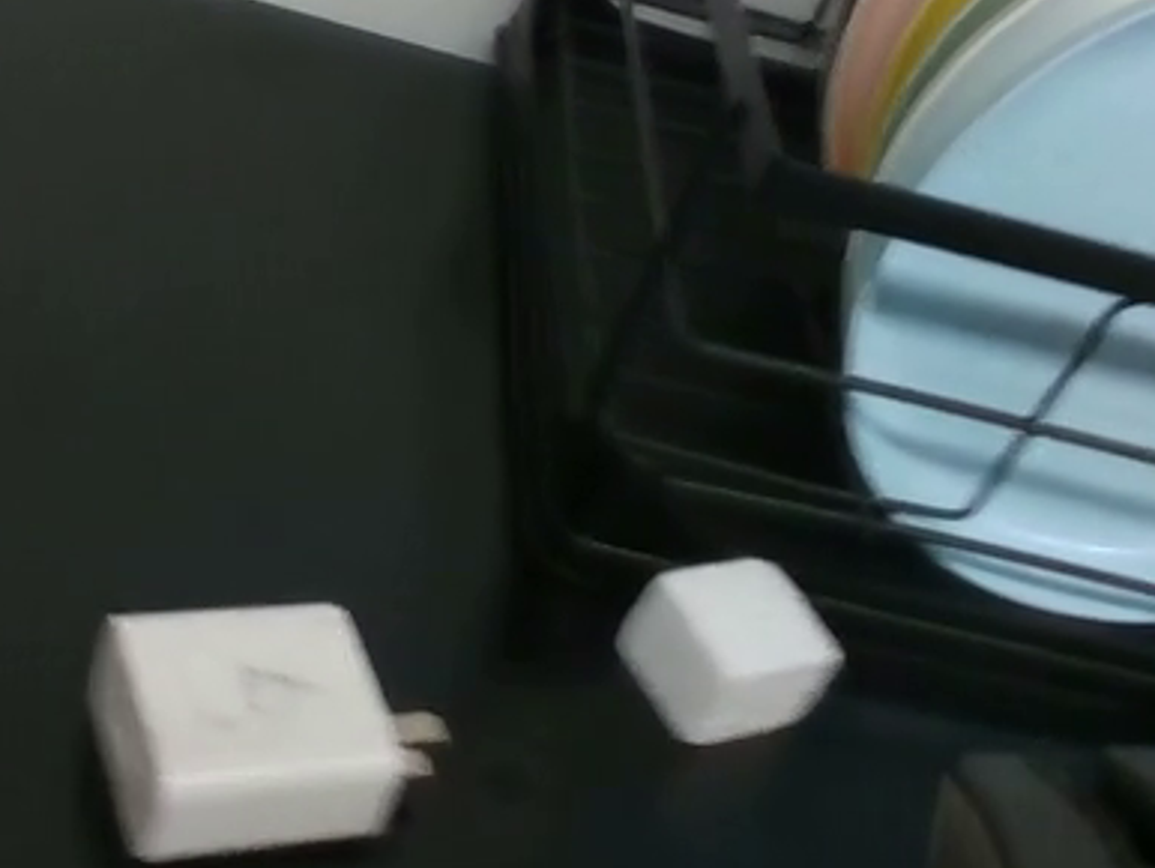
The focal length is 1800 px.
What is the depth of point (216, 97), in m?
0.627
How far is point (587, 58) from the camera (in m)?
0.699
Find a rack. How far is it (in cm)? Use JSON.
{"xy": [674, 222], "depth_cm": 46.7}
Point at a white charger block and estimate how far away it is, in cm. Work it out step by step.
Position in the image: (728, 651)
Edges: (676, 571), (779, 726)
Size in the image = √((779 - 676)² + (726 - 571)²) = 186 px
Real size ≈ 4.6 cm
Distance from the camera = focal length · real size / size in the image = 1800 · 4.6 / 186 = 44.5 cm
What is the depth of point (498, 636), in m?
0.454
